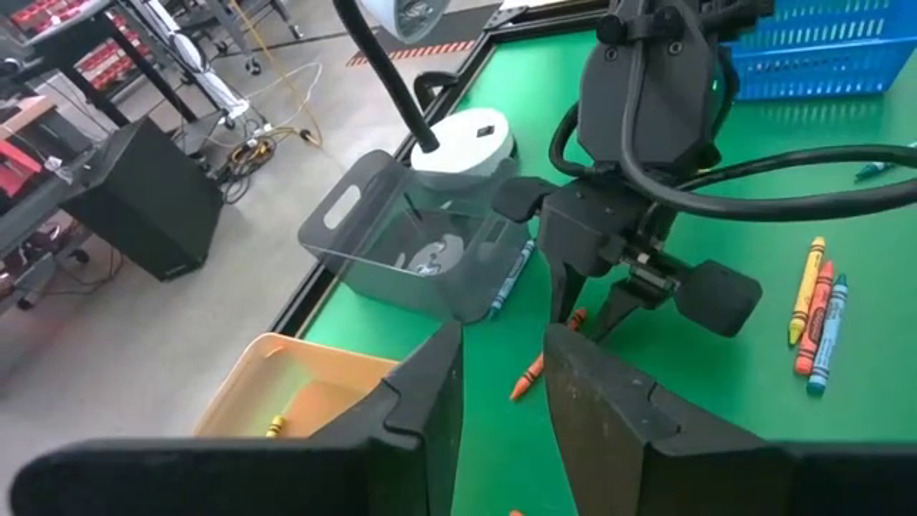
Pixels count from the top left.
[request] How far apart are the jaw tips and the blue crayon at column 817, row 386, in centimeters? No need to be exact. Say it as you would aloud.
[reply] twenty-seven centimetres
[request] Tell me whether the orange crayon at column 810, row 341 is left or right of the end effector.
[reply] right
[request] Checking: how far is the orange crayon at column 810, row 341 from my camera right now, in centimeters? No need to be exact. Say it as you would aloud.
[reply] thirty centimetres
